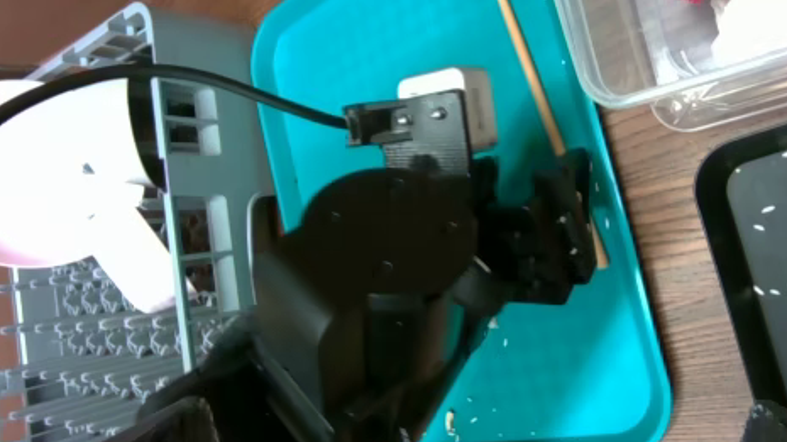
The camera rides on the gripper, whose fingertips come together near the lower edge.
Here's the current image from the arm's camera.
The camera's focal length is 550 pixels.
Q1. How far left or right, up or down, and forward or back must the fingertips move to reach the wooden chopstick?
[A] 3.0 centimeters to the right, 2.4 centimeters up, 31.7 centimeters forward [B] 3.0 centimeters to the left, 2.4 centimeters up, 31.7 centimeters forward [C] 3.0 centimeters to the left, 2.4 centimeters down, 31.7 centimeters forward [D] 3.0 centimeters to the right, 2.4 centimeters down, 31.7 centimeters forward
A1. A

